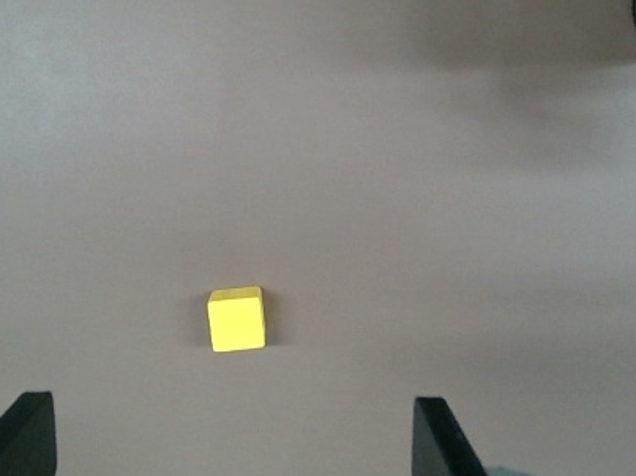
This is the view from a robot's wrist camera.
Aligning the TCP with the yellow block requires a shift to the left.
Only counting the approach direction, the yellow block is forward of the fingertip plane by 0.402 m.
